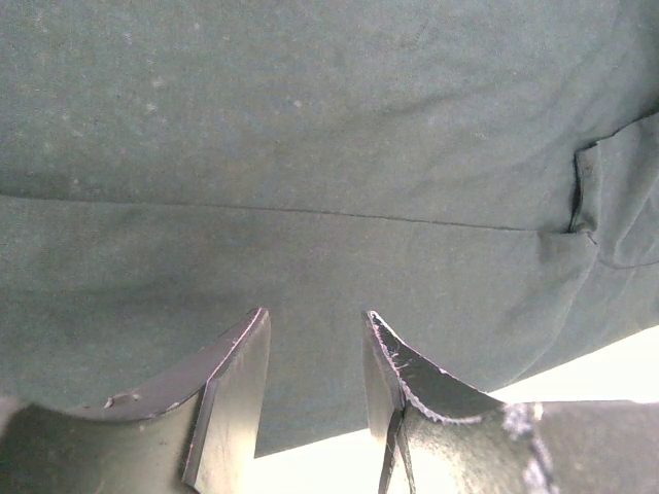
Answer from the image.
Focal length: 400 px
The spot at (24, 108) sits 0.143 m from the camera.
The distance of the spot at (101, 339) from the spot at (269, 374) is about 0.085 m.
Comparing the spot at (101, 339) with the spot at (365, 149), the object at greater depth is the spot at (365, 149).
The spot at (467, 134) appears at a camera distance of 0.246 m.
From the spot at (24, 108) to the spot at (277, 94) it is 0.097 m.
Of the two, the spot at (269, 374) and the spot at (277, 94), the farther is the spot at (269, 374).
